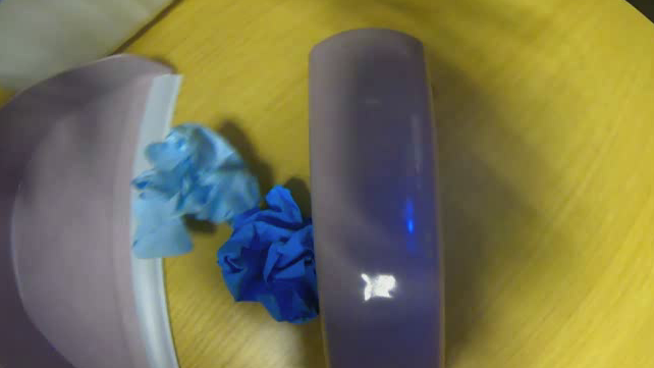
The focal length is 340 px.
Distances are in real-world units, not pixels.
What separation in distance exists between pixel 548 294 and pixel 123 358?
0.21 metres

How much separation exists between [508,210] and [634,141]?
0.09 m

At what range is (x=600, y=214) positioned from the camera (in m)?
0.10

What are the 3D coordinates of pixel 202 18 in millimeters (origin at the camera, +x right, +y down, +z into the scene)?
(-68, -101, 141)

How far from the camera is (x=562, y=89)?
0.11 meters

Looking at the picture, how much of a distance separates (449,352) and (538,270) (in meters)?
0.05

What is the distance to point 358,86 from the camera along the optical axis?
0.09 m

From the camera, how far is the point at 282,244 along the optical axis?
0.11m

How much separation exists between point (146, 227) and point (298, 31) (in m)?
0.11

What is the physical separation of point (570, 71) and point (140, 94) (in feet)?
0.68

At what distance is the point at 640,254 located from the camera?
0.316 ft

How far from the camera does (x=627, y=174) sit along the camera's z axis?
0.10 meters

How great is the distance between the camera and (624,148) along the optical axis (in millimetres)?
106

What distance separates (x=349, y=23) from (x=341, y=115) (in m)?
0.07

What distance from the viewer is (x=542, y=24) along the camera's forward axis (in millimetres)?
121

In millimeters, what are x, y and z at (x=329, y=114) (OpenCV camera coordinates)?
(0, -23, 91)

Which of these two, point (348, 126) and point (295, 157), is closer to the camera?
point (348, 126)

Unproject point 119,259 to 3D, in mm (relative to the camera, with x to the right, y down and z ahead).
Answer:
(-101, 34, 129)

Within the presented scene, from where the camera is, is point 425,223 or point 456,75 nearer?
point 425,223

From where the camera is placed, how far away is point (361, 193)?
8.4 centimetres
